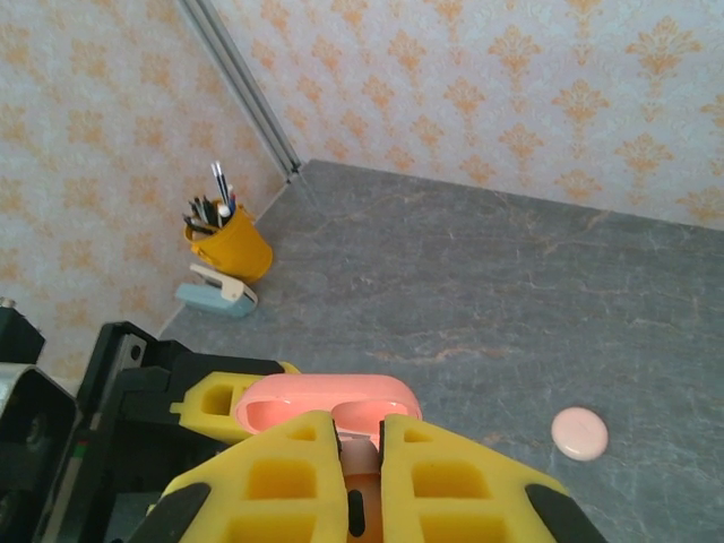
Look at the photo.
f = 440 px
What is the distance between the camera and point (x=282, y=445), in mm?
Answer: 75 mm
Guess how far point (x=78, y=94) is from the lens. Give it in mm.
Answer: 618 mm
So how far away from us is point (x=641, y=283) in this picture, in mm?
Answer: 509 mm
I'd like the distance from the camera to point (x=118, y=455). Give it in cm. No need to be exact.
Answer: 15 cm
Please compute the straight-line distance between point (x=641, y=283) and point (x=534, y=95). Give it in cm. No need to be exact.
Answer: 25 cm
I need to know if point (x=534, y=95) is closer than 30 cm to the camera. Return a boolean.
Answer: false
